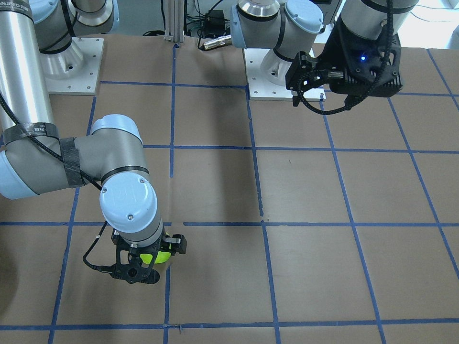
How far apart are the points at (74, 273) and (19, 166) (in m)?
0.387
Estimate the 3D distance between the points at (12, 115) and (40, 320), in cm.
47.5
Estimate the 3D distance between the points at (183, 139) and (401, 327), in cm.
71.3
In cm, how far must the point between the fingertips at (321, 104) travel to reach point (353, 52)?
16.7
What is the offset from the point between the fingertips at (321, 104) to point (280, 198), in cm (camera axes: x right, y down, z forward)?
0.9, 18.9, 31.8
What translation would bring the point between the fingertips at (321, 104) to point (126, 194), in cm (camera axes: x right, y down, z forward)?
-31.3, 15.0, -12.8
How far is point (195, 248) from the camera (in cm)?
82.7
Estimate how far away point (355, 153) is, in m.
0.988
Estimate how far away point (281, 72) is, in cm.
106.2
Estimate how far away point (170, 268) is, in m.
0.800
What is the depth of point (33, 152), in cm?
49.0
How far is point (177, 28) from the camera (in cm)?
114.5
